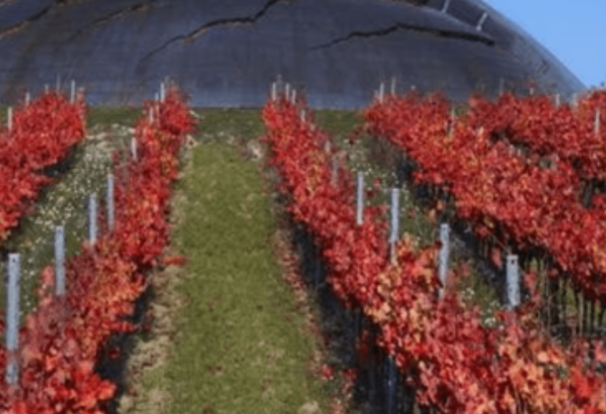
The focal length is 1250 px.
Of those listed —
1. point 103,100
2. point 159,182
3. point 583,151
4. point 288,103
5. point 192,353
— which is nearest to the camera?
point 192,353

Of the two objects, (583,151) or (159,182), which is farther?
(583,151)

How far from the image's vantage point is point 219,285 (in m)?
24.8

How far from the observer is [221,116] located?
156 feet

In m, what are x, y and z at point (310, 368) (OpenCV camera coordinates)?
(0.12, 2.60, 20.11)

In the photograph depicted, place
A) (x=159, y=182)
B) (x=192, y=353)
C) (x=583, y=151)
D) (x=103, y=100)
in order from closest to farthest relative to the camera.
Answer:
(x=192, y=353) < (x=159, y=182) < (x=583, y=151) < (x=103, y=100)

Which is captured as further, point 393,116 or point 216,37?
point 216,37

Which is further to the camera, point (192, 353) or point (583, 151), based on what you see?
point (583, 151)

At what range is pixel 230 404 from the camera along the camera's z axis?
18.2m

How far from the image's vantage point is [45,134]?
34530mm

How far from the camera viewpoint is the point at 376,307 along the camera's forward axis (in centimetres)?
1702

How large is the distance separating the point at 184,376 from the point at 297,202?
29.5 ft

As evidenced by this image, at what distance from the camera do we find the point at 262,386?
18913mm

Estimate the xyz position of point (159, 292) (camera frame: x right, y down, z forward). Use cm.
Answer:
(-282, 168, 2442)

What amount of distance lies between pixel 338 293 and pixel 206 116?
28237 millimetres

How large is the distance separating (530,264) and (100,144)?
66.0 ft

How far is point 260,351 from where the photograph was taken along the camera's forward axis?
20.7 metres

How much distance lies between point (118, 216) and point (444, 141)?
12.1 meters

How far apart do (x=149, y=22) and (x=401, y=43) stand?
504 inches

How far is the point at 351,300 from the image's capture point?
1968 centimetres

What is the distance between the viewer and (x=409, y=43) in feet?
209

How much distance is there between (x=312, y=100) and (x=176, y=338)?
36673 mm

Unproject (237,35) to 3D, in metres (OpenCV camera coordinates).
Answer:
(-3.23, -8.45, 61.41)
